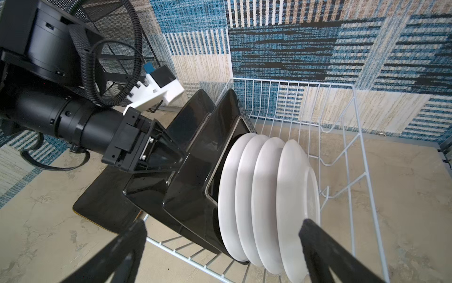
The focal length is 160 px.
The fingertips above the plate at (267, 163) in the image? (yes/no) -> no
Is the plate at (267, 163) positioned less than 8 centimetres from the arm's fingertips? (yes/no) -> no
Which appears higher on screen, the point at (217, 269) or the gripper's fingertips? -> the gripper's fingertips
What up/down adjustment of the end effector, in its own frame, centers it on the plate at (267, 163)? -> down 3.7 centimetres
